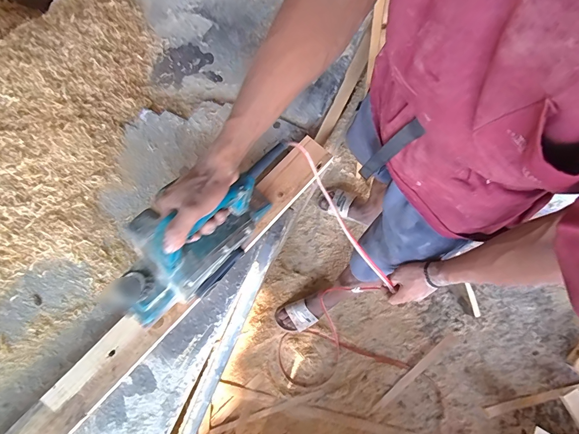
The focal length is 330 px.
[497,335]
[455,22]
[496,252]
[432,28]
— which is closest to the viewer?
[455,22]

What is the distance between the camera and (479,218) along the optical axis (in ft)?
1.56

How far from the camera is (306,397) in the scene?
1149mm

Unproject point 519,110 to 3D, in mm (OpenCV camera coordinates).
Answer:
(182, -84, 270)

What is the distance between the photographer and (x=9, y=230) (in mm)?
530

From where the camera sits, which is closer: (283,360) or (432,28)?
(432,28)

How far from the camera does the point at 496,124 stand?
0.31 m

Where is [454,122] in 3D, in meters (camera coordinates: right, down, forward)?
(0.179, -0.102, 0.369)

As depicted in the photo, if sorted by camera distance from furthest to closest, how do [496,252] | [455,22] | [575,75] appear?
[496,252], [455,22], [575,75]

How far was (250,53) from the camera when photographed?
0.69 meters

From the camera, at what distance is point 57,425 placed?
17.69 inches

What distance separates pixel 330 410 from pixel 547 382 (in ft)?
2.63

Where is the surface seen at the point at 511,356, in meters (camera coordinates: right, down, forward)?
(0.831, 0.526, 1.253)

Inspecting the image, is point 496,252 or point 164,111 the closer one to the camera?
point 496,252

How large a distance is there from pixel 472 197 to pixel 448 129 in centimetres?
11.7

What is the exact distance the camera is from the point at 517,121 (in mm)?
282

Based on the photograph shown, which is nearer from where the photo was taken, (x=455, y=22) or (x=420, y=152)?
(x=455, y=22)

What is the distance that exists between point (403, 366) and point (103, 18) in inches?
52.00

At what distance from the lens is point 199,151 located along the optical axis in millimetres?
616

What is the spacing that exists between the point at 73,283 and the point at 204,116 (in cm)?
36.5

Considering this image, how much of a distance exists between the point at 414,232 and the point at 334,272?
2.431 ft

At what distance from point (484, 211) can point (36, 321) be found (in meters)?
0.68

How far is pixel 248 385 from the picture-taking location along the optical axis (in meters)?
1.15
